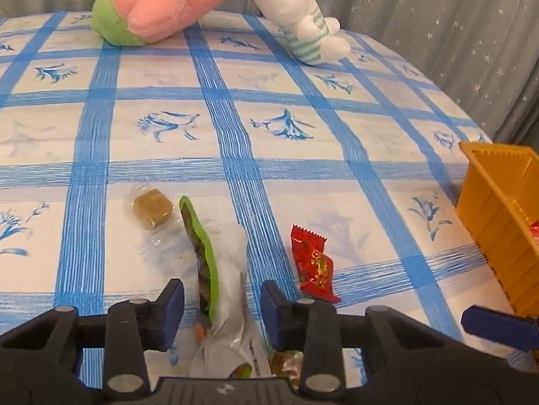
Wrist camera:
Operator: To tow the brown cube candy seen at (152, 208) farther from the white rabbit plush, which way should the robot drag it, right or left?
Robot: left
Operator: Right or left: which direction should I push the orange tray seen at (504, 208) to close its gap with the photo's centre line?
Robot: left
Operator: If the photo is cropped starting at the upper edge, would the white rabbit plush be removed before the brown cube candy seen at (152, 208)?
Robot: yes
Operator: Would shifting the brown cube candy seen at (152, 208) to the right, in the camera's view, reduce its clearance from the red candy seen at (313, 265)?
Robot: yes
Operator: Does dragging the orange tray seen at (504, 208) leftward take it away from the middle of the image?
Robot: no
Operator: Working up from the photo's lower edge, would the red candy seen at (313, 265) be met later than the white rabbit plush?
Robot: no
